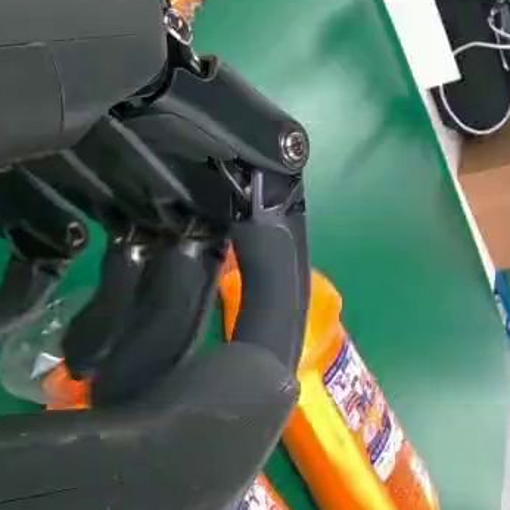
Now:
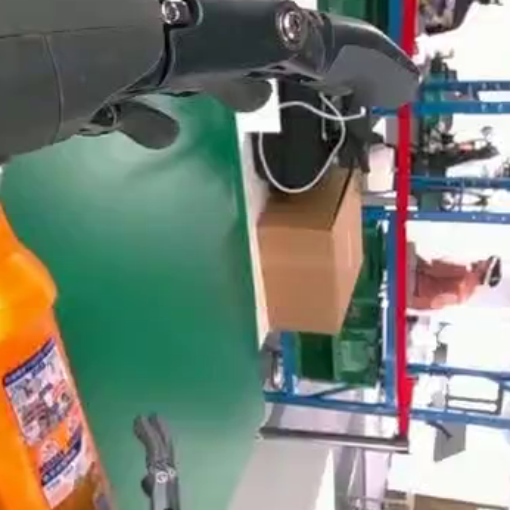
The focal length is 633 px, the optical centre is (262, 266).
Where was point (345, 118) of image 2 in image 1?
out of view
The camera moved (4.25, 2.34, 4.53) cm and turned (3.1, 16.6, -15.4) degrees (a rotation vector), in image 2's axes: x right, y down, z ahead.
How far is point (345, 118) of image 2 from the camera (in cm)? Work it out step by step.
Match in image 1: out of view, so can't triangulate
Depth by eye ≈ 88.2 cm
